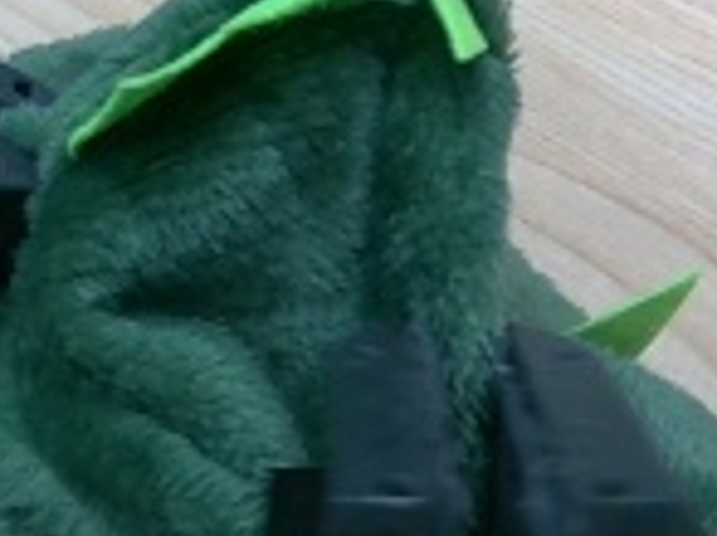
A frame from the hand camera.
How far does the camera sit from point (334, 138)? Answer in a sentence.
Relative to the camera, point (334, 138) sits at a depth of 110 millimetres.

How far back from the lens is point (275, 129)? Answer in a sentence.
Looking through the camera, point (275, 129) is about 109 millimetres away.

What margin of depth does point (651, 202) have over point (197, 158)? Answer in a sentence.
The range offset of point (651, 202) beyond point (197, 158) is 78 millimetres.

What distance separates point (275, 129) from point (324, 260)? Answer in a sentence.
The vector from point (275, 129) to point (324, 260) has a length of 15 millimetres.

Could you tell me how far apart point (158, 406) and point (651, 202) really are? Answer in a sentence.
The actual distance between point (158, 406) and point (651, 202) is close to 115 millimetres.

